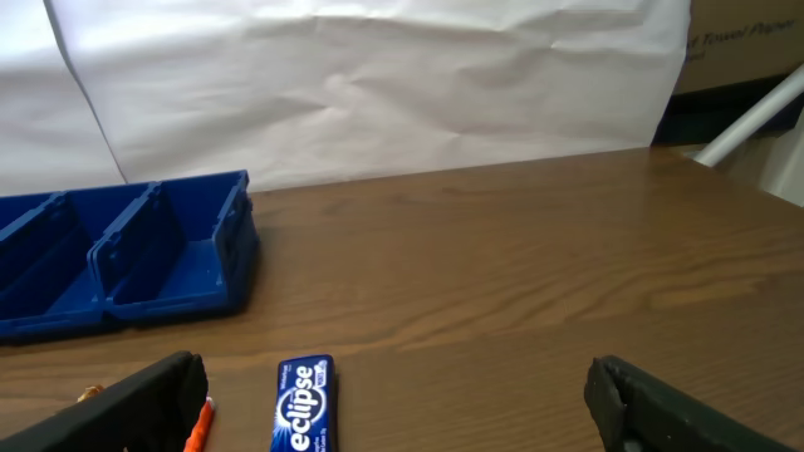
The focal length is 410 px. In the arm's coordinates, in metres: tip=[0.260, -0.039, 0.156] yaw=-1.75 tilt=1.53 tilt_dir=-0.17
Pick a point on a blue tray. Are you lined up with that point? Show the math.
Blue tray: at (132, 252)
Spot straight below the gripper: below the picture
Error right in the picture ~ -0.256 m
Error up in the picture ~ 0.232 m
Picture right, in the arm's axes = (cos(yaw), sin(yaw)) = (cos(-1.75), sin(-1.75)) = (-0.178, -0.984)
Picture up, in the arm's axes = (-sin(yaw), cos(yaw)) = (0.984, -0.178)
Move = error right * picture right + error up * picture up = -0.256 * (-0.178, -0.984) + 0.232 * (0.984, -0.178) = (0.274, 0.211) m
Target = tip + move = (0.260, -0.039) + (0.274, 0.211) = (0.534, 0.172) m
Length of the move = sqrt(0.274**2 + 0.211**2) = 0.346 m
Lined up (within 0.02 m)? 0.346 >= 0.02, so no
